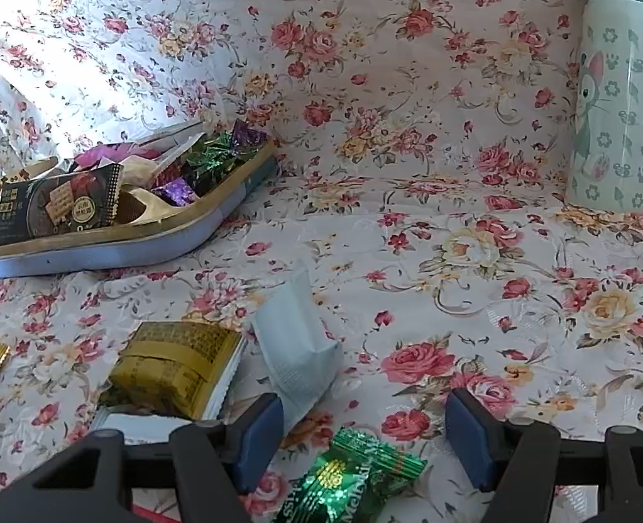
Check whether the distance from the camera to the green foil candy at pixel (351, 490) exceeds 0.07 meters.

yep

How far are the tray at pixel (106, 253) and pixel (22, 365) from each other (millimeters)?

That's roughly 94 millimeters.

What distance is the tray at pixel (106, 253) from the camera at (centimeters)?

Estimated at 29.2 centimeters.

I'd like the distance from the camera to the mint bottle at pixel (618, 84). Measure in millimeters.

Its depth is about 238 millimeters.

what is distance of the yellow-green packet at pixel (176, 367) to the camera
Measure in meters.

The depth is 0.176 meters.

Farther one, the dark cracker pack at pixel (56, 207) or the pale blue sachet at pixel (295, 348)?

I think the dark cracker pack.

